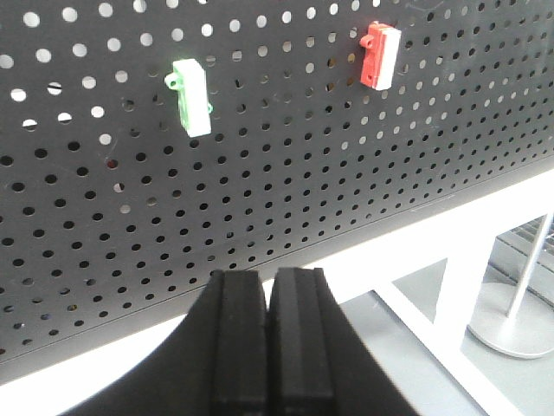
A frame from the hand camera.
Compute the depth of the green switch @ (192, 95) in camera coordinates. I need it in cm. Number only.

21.9

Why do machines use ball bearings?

They reduce friction between moving parts so they turn more smoothly.

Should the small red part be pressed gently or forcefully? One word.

Gently

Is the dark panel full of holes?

Yes, it is covered in rows of small round holes.

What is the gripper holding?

Nothing

